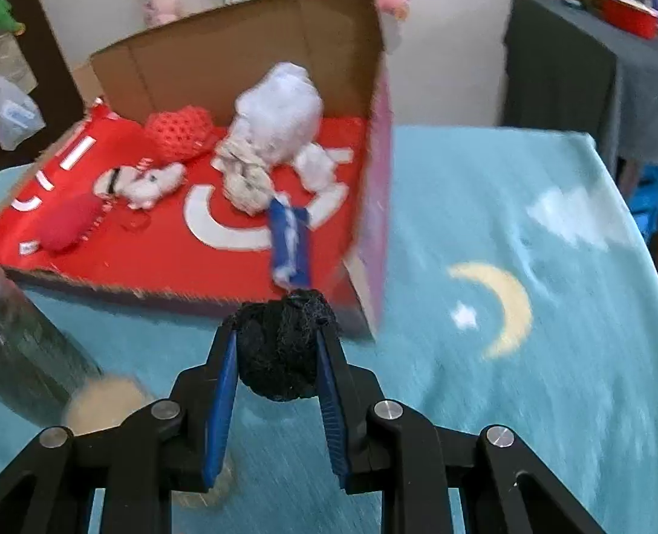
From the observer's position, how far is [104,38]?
113.3cm

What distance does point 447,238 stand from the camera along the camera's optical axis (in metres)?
0.244

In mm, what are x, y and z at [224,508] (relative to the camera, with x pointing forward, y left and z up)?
(145, 44, -116)

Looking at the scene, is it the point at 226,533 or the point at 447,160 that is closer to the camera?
the point at 226,533

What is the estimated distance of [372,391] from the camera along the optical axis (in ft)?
0.299

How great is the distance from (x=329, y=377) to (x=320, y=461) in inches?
3.59

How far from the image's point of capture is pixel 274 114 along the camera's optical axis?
0.291 meters

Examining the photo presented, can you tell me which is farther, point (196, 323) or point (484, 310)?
point (196, 323)

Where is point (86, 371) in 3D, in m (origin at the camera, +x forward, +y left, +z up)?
(0.177, 0.137, -0.064)

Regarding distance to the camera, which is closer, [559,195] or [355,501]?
[355,501]

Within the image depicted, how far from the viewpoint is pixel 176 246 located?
0.882 feet

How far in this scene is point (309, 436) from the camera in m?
0.169

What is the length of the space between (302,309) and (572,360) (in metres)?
0.157

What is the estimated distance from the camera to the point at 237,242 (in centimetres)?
26.2

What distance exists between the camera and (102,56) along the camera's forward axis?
0.339m

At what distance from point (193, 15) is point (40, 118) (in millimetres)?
1226

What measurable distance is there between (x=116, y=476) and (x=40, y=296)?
296mm
